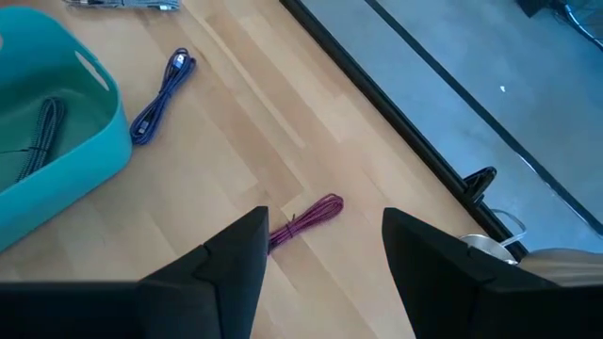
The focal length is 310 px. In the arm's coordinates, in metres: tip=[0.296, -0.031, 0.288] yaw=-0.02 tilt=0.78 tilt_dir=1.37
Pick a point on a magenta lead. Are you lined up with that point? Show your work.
Magenta lead: pixel (303, 221)
Where the gripper would land, going straight down: (265, 276)
Offset right in the picture ≈ 0.049 m
Offset up in the picture ≈ 0.071 m
Picture right, in the arm's axes = (cos(yaw), sin(yaw)) = (cos(-0.02), sin(-0.02)) = (1.000, -0.020)
Picture up, in the arm's axes = (-sin(yaw), cos(yaw)) = (0.020, 1.000)
Move = offset right × picture right + offset up × picture up = 0.049 × (1.000, -0.020) + 0.071 × (0.020, 1.000) = (0.050, 0.070) m
Target = tip + move = (0.296, -0.031) + (0.050, 0.070) = (0.346, 0.039) m
Distance to move = √(0.050² + 0.070²) = 0.086 m
Lined up (within 0.02 m)? 0.086 ≥ 0.02, so no
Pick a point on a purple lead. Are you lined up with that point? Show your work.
Purple lead: pixel (318, 211)
Where the gripper would land, going straight down: (265, 276)
Offset right in the picture ≈ 0.069 m
Offset up in the picture ≈ 0.086 m
Picture right, in the arm's axes = (cos(yaw), sin(yaw)) = (cos(-0.02), sin(-0.02)) = (1.000, -0.020)
Picture up, in the arm's axes = (-sin(yaw), cos(yaw)) = (0.020, 1.000)
Move = offset right × picture right + offset up × picture up = 0.069 × (1.000, -0.020) + 0.086 × (0.020, 1.000) = (0.071, 0.085) m
Target = tip + move = (0.296, -0.031) + (0.071, 0.085) = (0.367, 0.054) m
Distance to move = √(0.071² + 0.085²) = 0.111 m
Lined up (within 0.02 m)? 0.111 ≥ 0.02, so no
